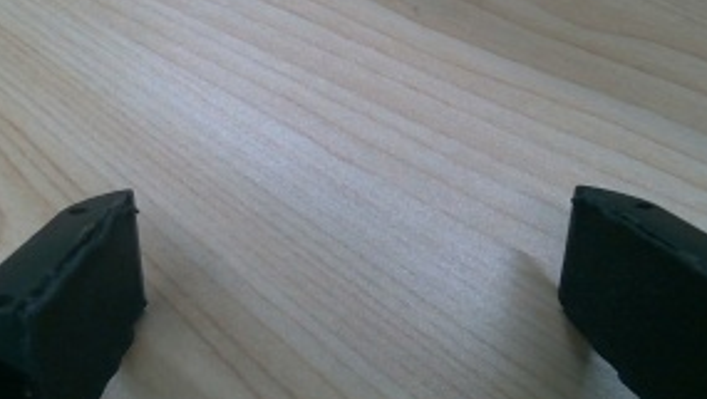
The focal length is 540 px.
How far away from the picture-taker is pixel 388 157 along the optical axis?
11.7 centimetres

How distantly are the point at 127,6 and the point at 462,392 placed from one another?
4.66 inches

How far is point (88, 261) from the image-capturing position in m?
0.066

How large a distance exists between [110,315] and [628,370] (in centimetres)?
7.2

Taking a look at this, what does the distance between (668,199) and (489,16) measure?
0.196ft

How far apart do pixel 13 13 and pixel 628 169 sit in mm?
151

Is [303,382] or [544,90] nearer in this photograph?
[303,382]

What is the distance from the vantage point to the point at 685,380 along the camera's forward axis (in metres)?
0.070

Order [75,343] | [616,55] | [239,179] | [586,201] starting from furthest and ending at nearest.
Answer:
[616,55] > [239,179] > [586,201] > [75,343]

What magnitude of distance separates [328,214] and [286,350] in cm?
2.8

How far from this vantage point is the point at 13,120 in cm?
11.4

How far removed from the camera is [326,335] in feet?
0.325

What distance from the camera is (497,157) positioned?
0.120 meters

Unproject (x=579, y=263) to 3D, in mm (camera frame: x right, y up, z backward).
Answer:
(35, -10, -88)

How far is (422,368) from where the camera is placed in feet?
0.322

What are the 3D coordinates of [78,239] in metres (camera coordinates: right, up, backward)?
(-0.036, -0.005, -0.067)

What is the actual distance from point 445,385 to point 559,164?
54 millimetres

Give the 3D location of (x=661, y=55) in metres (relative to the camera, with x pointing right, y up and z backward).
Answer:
(0.075, 0.035, -0.137)

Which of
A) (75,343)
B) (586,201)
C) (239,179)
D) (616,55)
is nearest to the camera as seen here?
(75,343)

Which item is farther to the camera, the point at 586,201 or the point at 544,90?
the point at 544,90

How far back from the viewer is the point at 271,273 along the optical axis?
10.3 cm

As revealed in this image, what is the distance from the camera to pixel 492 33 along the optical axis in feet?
0.446

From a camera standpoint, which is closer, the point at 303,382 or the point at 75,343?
the point at 75,343
